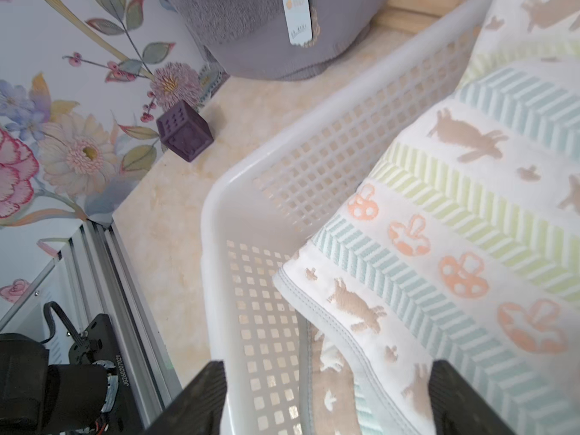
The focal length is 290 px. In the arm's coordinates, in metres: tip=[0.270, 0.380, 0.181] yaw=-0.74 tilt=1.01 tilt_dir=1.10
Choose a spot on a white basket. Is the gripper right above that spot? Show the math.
White basket: pixel (280, 194)
Where the gripper would land: (387, 383)
Gap right in the image ≈ -0.089 m
Gap up in the image ≈ 0.146 m
Image right, in the arm's axes = (cos(yaw), sin(yaw)) = (cos(-0.74), sin(-0.74)) = (0.738, -0.674)
Image up, in the arm's axes = (-sin(yaw), cos(yaw)) = (0.674, 0.738)
Move = gap right × image right + gap up × image up = -0.089 × (0.738, -0.674) + 0.146 × (0.674, 0.738) = (0.033, 0.168) m
Target = tip + move = (0.270, 0.380) + (0.033, 0.168) = (0.303, 0.548) m
Distance to move = √(0.033² + 0.168²) = 0.171 m
Lined up (within 0.02 m)? 0.171 ≥ 0.02, so no
